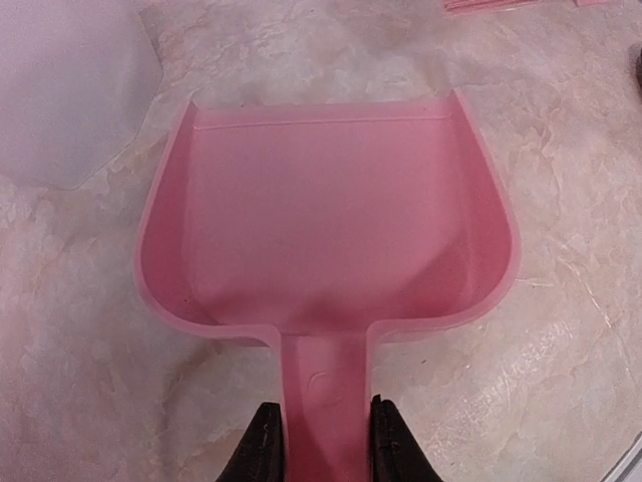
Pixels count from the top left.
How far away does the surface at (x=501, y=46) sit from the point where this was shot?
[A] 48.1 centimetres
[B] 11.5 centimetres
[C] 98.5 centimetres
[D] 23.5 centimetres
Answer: D
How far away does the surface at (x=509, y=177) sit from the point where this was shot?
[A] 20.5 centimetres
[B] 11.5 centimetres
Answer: A
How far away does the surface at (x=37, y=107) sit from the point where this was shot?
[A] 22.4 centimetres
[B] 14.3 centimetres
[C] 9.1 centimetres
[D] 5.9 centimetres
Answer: B
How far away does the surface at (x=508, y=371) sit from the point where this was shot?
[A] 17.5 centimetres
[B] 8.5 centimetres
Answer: A
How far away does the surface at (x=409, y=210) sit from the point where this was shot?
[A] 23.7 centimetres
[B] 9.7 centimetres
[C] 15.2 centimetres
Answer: C
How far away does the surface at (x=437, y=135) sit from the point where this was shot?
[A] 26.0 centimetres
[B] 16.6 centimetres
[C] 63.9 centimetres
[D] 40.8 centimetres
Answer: B
